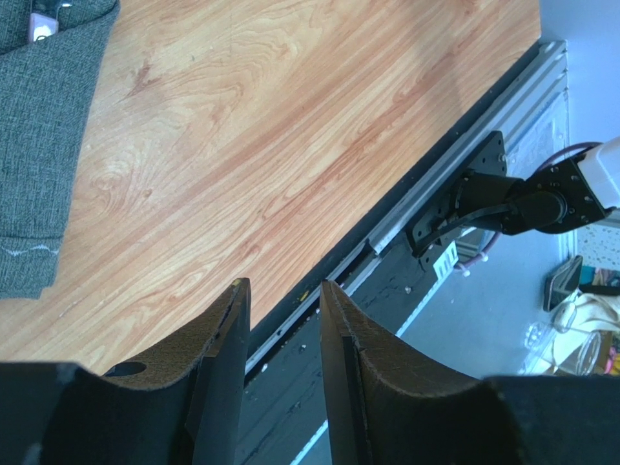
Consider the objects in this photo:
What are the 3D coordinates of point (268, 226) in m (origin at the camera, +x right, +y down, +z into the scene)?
(-0.034, -0.005, 0.334)

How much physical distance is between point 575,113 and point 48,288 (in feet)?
2.48

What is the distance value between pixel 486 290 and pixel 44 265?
22.68 inches

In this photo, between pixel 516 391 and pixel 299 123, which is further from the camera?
pixel 299 123

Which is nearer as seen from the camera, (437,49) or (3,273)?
(3,273)

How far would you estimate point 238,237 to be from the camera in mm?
317

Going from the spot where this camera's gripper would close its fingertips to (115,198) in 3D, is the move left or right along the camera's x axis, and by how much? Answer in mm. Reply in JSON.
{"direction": "left", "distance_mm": 110}

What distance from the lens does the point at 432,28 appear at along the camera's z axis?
41.7 centimetres

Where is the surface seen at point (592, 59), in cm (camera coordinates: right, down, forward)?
(40.2, -24.8, 61.9)

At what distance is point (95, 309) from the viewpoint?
0.26 metres

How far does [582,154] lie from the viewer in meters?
0.39

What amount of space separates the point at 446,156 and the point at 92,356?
15.94 inches

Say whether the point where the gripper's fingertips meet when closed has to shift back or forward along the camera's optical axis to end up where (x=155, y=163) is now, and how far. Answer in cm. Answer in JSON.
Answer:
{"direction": "forward", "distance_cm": 11.3}

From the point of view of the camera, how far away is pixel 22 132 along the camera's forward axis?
0.626 feet

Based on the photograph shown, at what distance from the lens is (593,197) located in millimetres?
388

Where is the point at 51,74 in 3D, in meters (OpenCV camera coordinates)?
(-0.124, -0.075, 0.192)

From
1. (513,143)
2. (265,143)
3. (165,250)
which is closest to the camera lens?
(165,250)

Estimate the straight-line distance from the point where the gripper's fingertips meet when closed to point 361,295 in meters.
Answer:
0.29

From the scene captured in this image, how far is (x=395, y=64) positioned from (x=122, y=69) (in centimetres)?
25.1

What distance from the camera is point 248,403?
359 mm

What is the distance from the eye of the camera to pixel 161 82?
253mm

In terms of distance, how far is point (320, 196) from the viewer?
366mm

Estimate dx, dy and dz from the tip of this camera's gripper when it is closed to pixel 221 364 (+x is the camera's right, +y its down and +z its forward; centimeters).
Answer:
(-0.8, 0.5, -7.0)

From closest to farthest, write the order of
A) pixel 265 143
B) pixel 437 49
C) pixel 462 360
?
pixel 265 143 < pixel 437 49 < pixel 462 360

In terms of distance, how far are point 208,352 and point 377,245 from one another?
0.36 metres

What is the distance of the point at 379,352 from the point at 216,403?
34mm
